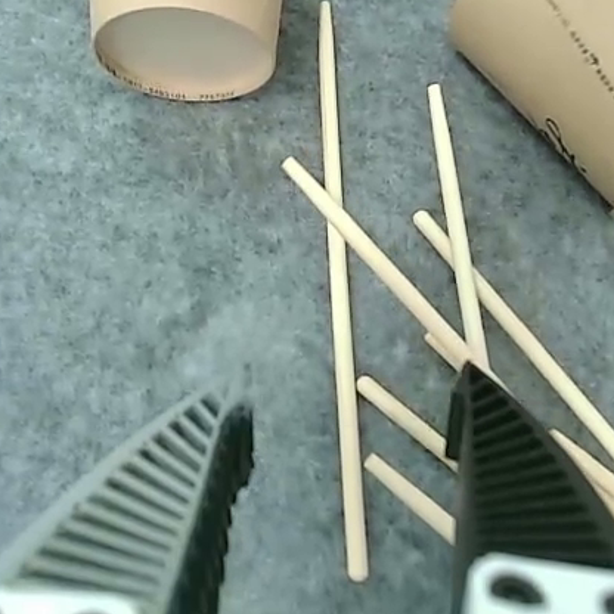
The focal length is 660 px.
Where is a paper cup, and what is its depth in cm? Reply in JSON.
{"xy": [188, 5], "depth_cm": 17.5}
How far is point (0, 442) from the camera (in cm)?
18.2
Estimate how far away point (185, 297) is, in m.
0.199
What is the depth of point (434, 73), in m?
0.235
